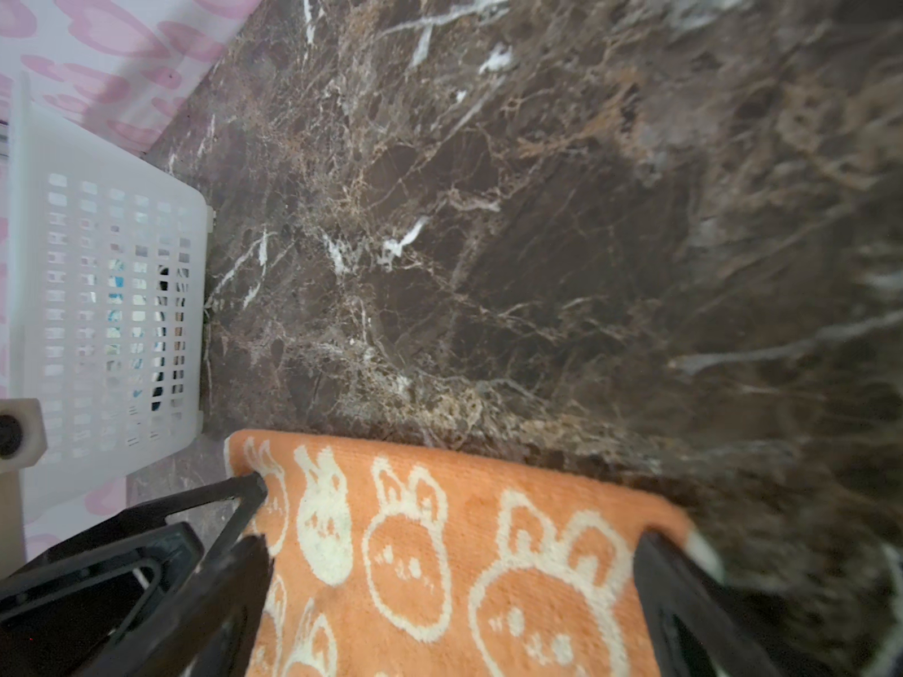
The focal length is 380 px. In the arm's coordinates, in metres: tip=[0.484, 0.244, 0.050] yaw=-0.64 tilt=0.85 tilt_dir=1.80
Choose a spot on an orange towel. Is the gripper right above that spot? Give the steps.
Orange towel: at (451, 562)
Going straight down, the gripper lands at: (516, 513)
Offset right in the picture ≈ -0.027 m
Offset up in the picture ≈ -0.024 m
Picture right, in the arm's axes = (cos(yaw), sin(yaw)) = (cos(-0.64), sin(-0.64)) = (0.802, -0.597)
Picture up, in the arm's axes = (-sin(yaw), cos(yaw)) = (0.597, 0.802)
Move = offset right * picture right + offset up * picture up = -0.027 * (0.802, -0.597) + (-0.024) * (0.597, 0.802) = (-0.036, -0.003) m
Goal = tip + move = (0.484, 0.244) + (-0.036, -0.003) = (0.448, 0.241) m
Distance to move = sqrt((-0.036)^2 + (-0.003)^2) = 0.036 m
Lined up (within 0.02 m)? 0.036 >= 0.02, so no
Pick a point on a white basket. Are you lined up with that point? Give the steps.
White basket: at (109, 224)
Going straight down, the gripper lands at: (516, 513)
Offset right in the picture ≈ -0.257 m
Offset up in the picture ≈ 0.125 m
Picture right, in the arm's axes = (cos(yaw), sin(yaw)) = (cos(-0.64), sin(-0.64)) = (0.802, -0.597)
Picture up, in the arm's axes = (-sin(yaw), cos(yaw)) = (0.597, 0.802)
Move = offset right * picture right + offset up * picture up = -0.257 * (0.802, -0.597) + 0.125 * (0.597, 0.802) = (-0.131, 0.254) m
Goal = tip + move = (0.484, 0.244) + (-0.131, 0.254) = (0.353, 0.498) m
Distance to move = sqrt((-0.131)^2 + 0.254^2) = 0.286 m
Lined up (within 0.02 m)? 0.286 >= 0.02, so no
